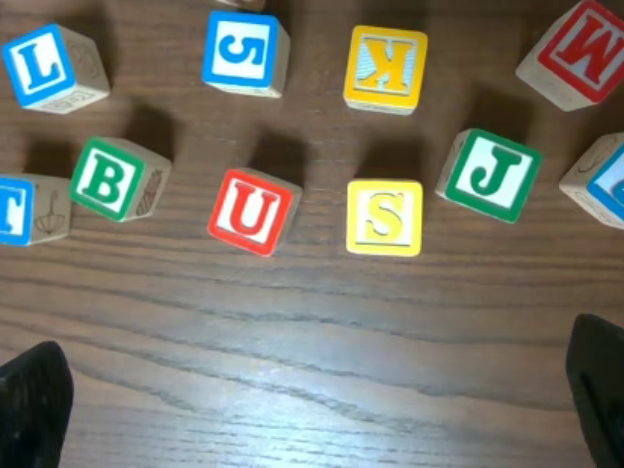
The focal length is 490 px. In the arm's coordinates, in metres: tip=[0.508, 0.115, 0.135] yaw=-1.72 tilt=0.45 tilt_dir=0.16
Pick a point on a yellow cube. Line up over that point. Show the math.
Yellow cube: pixel (384, 225)
Where the gripper would land: (347, 268)
Offset right in the image ≈ 0.017 m
Offset up in the image ≈ 0.023 m
Image right, in the arm's axes = (cos(yaw), sin(yaw)) = (cos(-1.72), sin(-1.72)) = (-0.149, -0.989)
Image up, in the arm's axes = (-sin(yaw), cos(yaw)) = (0.989, -0.149)
Move = offset right × image right + offset up × image up = 0.017 × (-0.149, -0.989) + 0.023 × (0.989, -0.149) = (0.020, -0.020) m
New position = tip + move = (0.508, 0.115) + (0.020, -0.020) = (0.528, 0.095) m
Length of the move = √(0.020² + (-0.020)²) = 0.028 m
Lined up already (within 0.02 m)? 0.028 ≥ 0.02, so no
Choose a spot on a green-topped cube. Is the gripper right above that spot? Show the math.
Green-topped cube: pixel (491, 168)
Where the gripper would land: (347, 268)
Offset right in the image ≈ 0.059 m
Offset up in the image ≈ 0.046 m
Image right, in the arm's axes = (cos(yaw), sin(yaw)) = (cos(-1.72), sin(-1.72)) = (-0.149, -0.989)
Image up, in the arm's axes = (-sin(yaw), cos(yaw)) = (0.989, -0.149)
Move = offset right × image right + offset up × image up = 0.059 × (-0.149, -0.989) + 0.046 × (0.989, -0.149) = (0.037, -0.065) m
New position = tip + move = (0.508, 0.115) + (0.037, -0.065) = (0.545, 0.050) m
Length of the move = √(0.037² + (-0.065)²) = 0.075 m
Lined up (within 0.02 m)? 0.075 ≥ 0.02, so no
